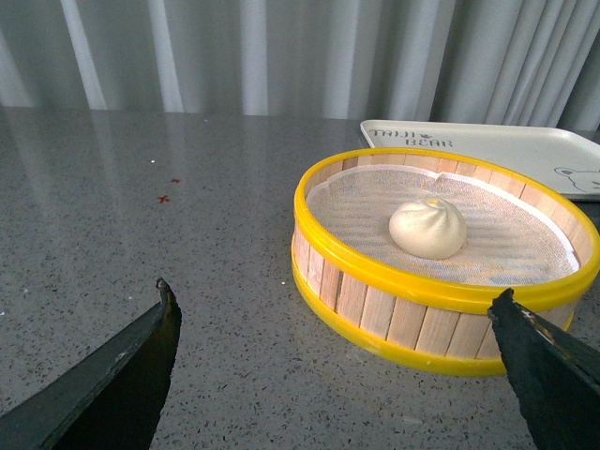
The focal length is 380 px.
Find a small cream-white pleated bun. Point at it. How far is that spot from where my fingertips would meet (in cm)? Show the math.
Where the fingertips would meet: pixel (332, 309), depth: about 10.2 cm
Small cream-white pleated bun: pixel (427, 227), depth: about 27.8 cm
Ahead = object depth - fingertip depth = 27.8 - 10.2 = 17.6 cm
Right of the fingertips: about 8.7 cm
Down from the fingertips: about -2.4 cm
Total distance = sqrt(ahead^2 + right^2 + down^2) = sqrt(17.6^2 + 8.7^2 + (-2.4)^2) = 19.8 cm
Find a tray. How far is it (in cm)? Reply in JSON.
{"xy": [555, 157], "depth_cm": 59.8}
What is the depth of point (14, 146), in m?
0.524
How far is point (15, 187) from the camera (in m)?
0.420
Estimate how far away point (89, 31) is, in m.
0.609
